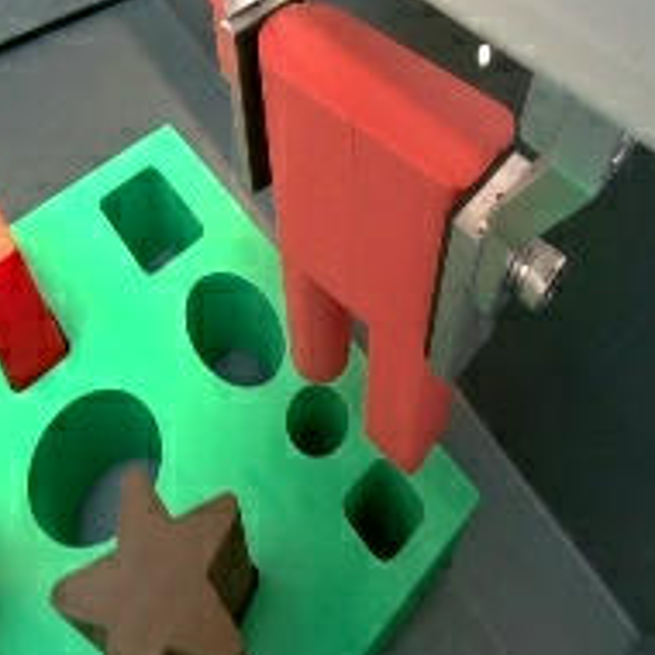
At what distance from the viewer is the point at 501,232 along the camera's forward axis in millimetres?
104

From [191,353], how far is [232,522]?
9.7 cm

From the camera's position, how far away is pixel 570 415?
0.246 meters

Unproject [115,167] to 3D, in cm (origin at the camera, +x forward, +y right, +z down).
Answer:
(29.6, -11.6, -6.6)

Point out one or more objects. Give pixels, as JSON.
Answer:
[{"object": "board", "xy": [143, 460]}]

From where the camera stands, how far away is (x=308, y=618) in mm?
193

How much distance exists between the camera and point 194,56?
425 mm

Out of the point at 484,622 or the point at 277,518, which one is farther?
the point at 484,622

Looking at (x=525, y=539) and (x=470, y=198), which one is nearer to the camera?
(x=470, y=198)

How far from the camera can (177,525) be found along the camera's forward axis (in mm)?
156

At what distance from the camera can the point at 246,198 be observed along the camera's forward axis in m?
0.358

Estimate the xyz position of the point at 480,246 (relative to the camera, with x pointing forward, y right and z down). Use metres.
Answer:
(0.105, 0.030, -0.012)

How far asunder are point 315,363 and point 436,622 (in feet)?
0.377

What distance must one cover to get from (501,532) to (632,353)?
89 mm

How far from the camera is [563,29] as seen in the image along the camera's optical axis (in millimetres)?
70

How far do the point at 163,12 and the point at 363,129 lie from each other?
401mm

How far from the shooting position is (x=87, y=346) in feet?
0.795

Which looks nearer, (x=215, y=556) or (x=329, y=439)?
(x=215, y=556)
